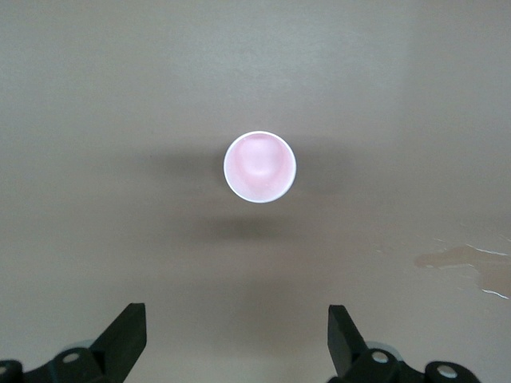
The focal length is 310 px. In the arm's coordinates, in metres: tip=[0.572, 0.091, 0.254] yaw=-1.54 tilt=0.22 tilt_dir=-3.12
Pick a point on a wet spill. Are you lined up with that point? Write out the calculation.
Wet spill: at (466, 259)
Where the gripper would land: (248, 202)
Gap right in the picture ≈ 0.315 m
Gap up in the picture ≈ -0.124 m
Picture right, in the arm's axes = (cos(yaw), sin(yaw)) = (cos(-1.54), sin(-1.54)) = (0.031, -1.000)
Picture up, in the arm's axes = (-sin(yaw), cos(yaw)) = (1.000, 0.031)
Move = gap right · picture right + gap up · picture up = 0.315 · (0.031, -1.000) + (-0.124) · (1.000, 0.031) = (-0.114, -0.319) m
Goal = tip + move = (0.572, 0.091) + (-0.114, -0.319) = (0.458, -0.228) m
Length of the move = √((-0.114)² + (-0.319)²) = 0.339 m
Lined up (within 0.02 m)? 0.339 ≥ 0.02, so no
